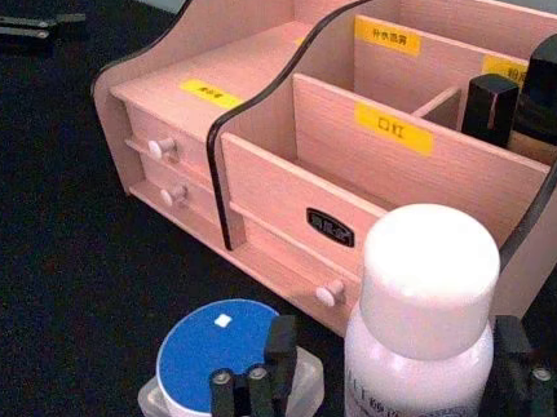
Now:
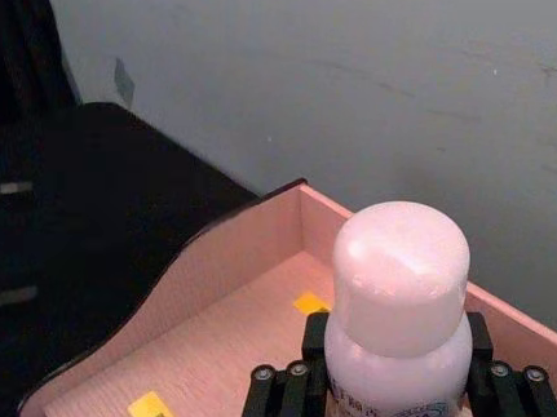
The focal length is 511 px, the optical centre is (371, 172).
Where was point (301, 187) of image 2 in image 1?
out of view
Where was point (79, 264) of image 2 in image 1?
[84, 77]
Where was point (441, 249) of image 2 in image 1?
on the gripper
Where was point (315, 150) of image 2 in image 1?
out of view
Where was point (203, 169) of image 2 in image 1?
hidden
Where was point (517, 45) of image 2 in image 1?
out of view
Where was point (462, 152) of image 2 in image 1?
out of view
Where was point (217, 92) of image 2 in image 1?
out of view
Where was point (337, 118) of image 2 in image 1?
out of view
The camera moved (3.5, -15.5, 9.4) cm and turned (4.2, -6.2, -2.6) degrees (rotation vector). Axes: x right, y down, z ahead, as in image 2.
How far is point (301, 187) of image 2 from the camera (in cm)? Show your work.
In image 1: out of view, so can't triangulate
Depth ≈ 33.2 cm
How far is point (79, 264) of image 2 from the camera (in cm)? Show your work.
In image 1: (84, 77)
Lens distortion: small
Corrected for the turn = (84, 77) rotated by (-4.2, 6.2, 2.6) degrees = (159, 108)
Disparity in y = 108 - 264 = -156 px
Pixels from centre = 108 - 172 = -64 px
Depth = (focal length * move down - pixels from centre * move ahead) / disparity = (511 * (-15.5) - (-64) * 9.4) / (-156) = (-7920.5 - (-601.6)) / (-156) = -7318.9 / (-156) = 46.9 cm
